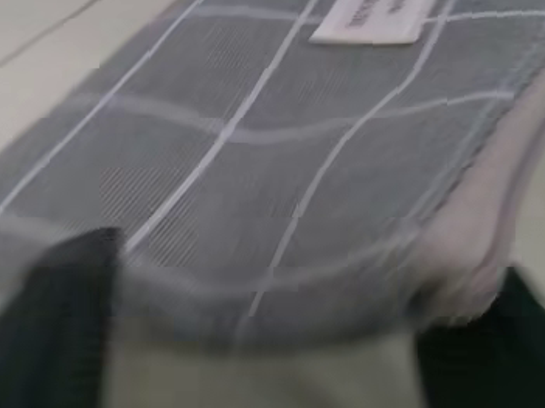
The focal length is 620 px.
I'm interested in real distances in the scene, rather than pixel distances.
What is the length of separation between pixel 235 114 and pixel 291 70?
17 mm

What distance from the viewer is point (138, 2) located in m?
0.23

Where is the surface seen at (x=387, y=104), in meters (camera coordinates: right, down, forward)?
(0.024, -0.021, 0.131)

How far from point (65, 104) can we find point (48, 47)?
0.198ft

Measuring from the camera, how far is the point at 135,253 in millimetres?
115

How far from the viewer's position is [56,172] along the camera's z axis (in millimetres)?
139

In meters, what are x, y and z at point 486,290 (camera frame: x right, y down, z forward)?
(0.025, 0.010, 0.076)

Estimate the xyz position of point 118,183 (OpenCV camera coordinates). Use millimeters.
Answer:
(-34, -4, 133)

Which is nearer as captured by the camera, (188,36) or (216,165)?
(216,165)

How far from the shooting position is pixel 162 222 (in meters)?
0.12

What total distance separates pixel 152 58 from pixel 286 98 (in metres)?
0.05

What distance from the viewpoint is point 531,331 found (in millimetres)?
71

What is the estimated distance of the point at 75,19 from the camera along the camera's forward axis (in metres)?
0.23

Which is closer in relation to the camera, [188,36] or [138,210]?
[138,210]

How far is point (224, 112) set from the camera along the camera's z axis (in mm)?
142

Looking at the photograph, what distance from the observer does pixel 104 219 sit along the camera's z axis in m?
0.13

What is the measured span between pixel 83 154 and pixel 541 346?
10.7cm

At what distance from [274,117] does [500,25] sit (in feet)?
0.18

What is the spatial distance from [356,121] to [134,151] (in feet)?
0.17

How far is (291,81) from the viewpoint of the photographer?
14.3 cm
